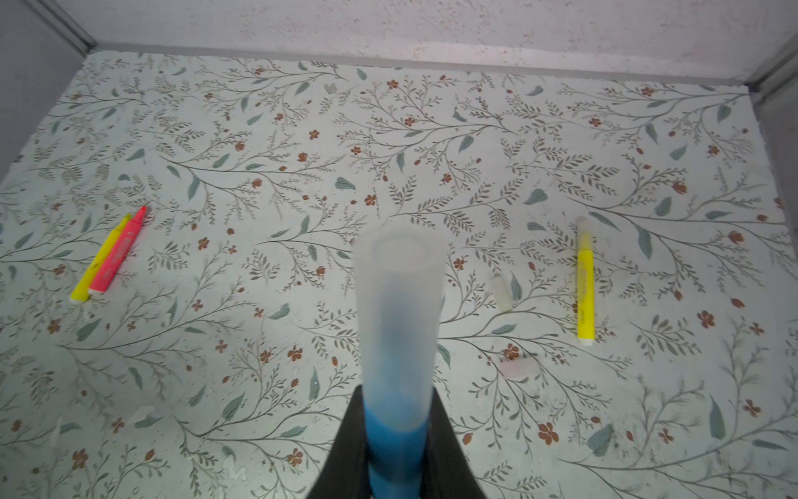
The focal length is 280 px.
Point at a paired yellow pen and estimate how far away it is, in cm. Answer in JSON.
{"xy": [100, 261], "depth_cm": 37.2}
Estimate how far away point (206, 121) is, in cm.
45.4
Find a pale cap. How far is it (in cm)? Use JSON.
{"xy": [501, 295], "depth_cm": 32.5}
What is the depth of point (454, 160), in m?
0.389
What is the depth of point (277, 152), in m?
0.421
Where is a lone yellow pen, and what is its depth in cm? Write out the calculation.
Location: (586, 285)
Endpoints: (585, 221), (586, 340)
Apparent size = sqrt((586 - 585)^2 + (340 - 221)^2) = 119 px
Physical size: about 13.1 cm
Depth = focal length * physical size / apparent size = 280 * 13.1 / 119 = 30.8 cm
